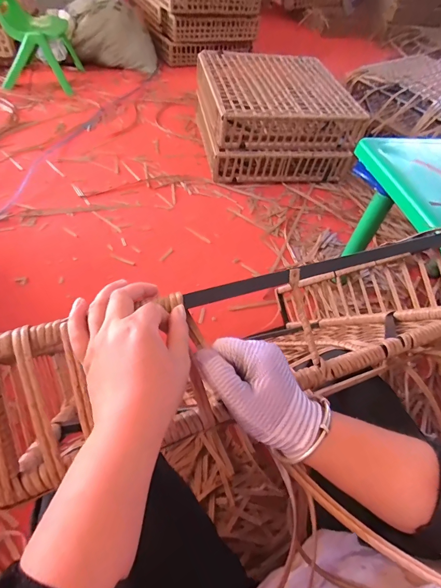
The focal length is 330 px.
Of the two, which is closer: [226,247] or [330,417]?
[330,417]

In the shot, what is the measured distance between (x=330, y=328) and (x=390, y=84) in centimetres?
153.8

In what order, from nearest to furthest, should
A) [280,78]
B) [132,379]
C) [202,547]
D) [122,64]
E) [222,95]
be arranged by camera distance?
[132,379] → [202,547] → [222,95] → [280,78] → [122,64]

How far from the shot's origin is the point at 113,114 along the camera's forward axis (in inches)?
75.00

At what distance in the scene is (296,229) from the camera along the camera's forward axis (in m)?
1.373

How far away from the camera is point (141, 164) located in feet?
5.203

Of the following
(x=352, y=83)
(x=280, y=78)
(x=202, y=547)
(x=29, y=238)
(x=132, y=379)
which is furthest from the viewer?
(x=352, y=83)

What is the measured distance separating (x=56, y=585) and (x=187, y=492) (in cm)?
26.2

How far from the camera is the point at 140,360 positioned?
0.786 feet

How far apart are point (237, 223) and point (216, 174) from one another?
295 mm

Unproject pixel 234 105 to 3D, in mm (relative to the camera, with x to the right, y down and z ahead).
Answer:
(57, -781, 1345)

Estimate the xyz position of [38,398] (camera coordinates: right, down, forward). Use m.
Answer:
(-0.151, 0.086, 0.269)

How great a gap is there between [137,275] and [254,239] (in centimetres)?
48.8

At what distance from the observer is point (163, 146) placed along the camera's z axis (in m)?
1.705

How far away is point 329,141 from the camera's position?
143.5 cm

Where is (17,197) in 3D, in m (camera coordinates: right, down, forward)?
(-0.872, -0.416, 1.401)

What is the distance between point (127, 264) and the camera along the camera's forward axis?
1.182 meters

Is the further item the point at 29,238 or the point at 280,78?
the point at 280,78

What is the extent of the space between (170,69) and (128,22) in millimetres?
388

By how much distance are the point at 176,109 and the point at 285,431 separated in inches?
82.92

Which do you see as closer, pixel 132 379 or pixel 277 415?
pixel 132 379

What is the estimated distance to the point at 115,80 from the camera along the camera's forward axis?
2178 mm

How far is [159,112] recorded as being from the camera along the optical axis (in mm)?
1938
